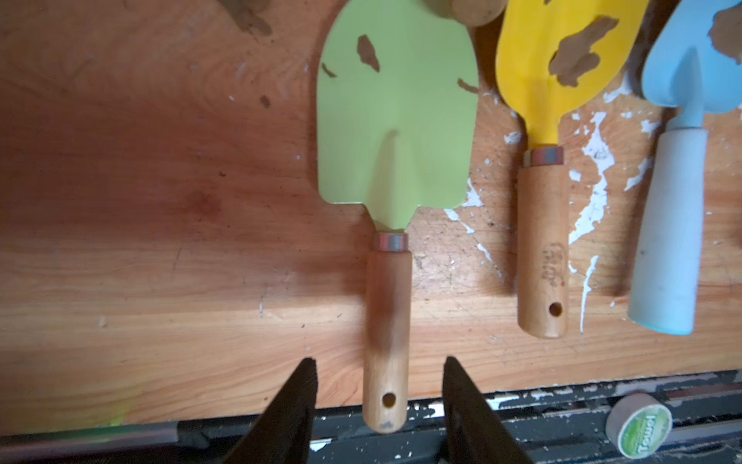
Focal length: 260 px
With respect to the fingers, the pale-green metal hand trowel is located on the right.
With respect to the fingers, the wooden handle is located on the right.
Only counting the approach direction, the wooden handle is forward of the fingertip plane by 49 millimeters.
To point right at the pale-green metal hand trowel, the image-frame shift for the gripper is up.
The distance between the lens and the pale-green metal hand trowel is 126 millimeters.
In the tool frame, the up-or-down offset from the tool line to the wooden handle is 28 millimeters up.
